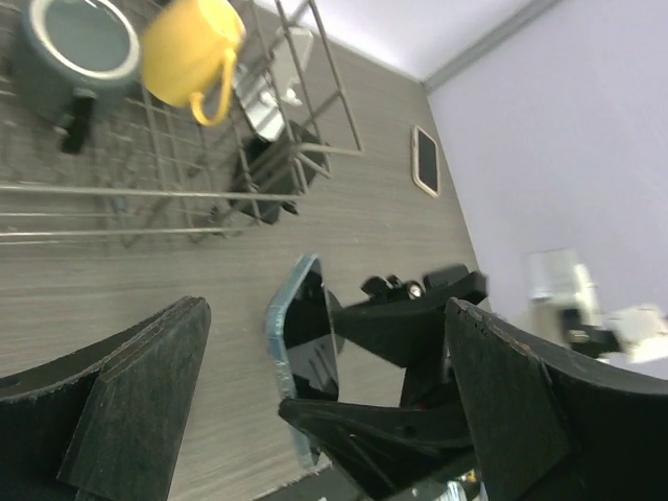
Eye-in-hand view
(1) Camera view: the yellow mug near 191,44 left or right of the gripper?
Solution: Left.
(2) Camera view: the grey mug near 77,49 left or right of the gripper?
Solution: Left.
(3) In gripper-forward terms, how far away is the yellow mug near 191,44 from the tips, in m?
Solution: ~0.317 metres.
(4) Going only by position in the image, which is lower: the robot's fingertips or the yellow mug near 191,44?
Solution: The robot's fingertips.
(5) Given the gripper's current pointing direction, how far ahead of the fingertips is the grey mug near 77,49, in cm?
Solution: ~23.4 centimetres.
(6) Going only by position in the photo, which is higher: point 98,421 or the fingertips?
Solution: The fingertips.
